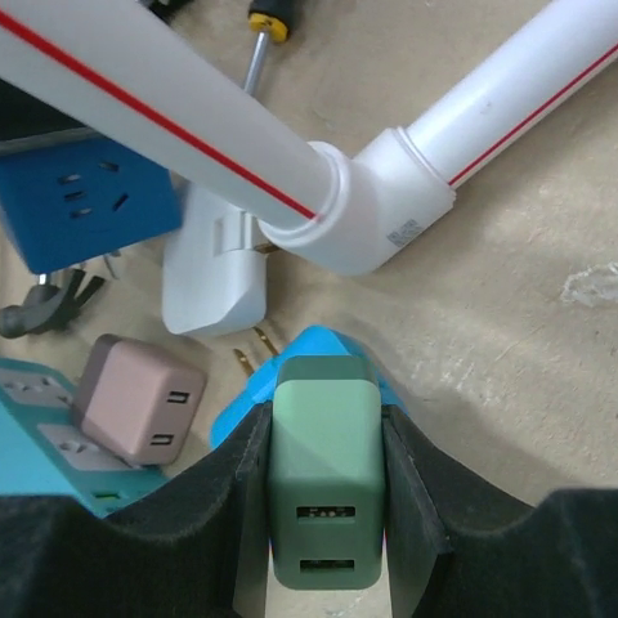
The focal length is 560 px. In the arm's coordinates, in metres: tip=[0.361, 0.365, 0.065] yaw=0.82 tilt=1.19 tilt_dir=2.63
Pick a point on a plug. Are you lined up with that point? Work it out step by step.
Plug: at (326, 483)
Spot straight below the gripper: (398, 431)
Gap right in the picture ≈ 0.017 m, ignoring height (the point only appears left of the landing spot because of the viewpoint)
Gap up in the picture ≈ -0.018 m
Picture right, in the arm's axes = (cos(yaw), sin(yaw)) = (cos(0.82), sin(0.82)) = (0.682, 0.731)
Picture up, in the arm's axes = (-sin(yaw), cos(yaw)) = (-0.731, 0.682)
Move = gap right × picture right + gap up × picture up = 0.017 × (0.682, 0.731) + (-0.018) × (-0.731, 0.682) = (0.025, 0.000) m
New position = tip + move = (0.361, 0.365) + (0.025, 0.000) = (0.386, 0.365) m
Distance to move = √(0.025² + 0.000²) = 0.025 m
Lined up (within 0.02 m)? 0.025 ≥ 0.02, so no
